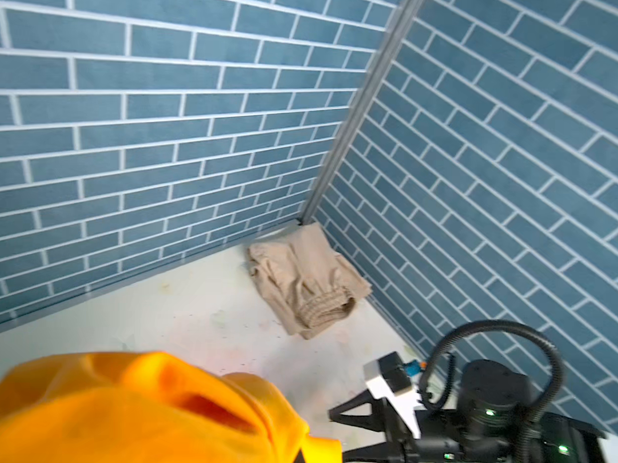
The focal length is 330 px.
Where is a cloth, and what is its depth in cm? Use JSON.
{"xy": [312, 288], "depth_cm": 82.0}
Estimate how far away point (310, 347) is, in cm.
77.0
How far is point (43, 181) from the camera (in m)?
0.455
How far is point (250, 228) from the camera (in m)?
0.909
